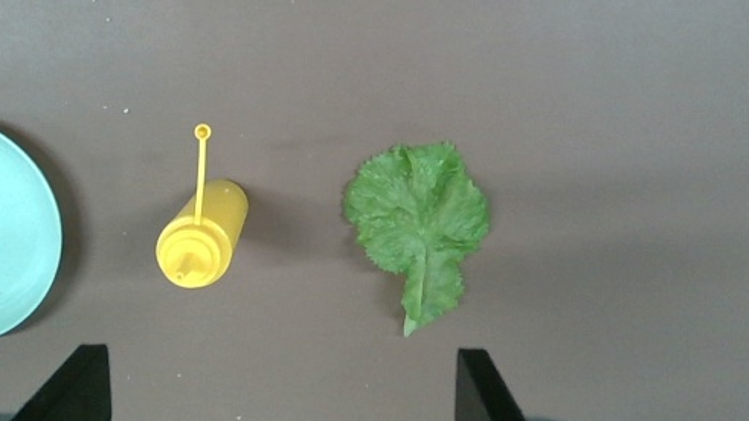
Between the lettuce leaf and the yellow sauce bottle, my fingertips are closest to the yellow sauce bottle.
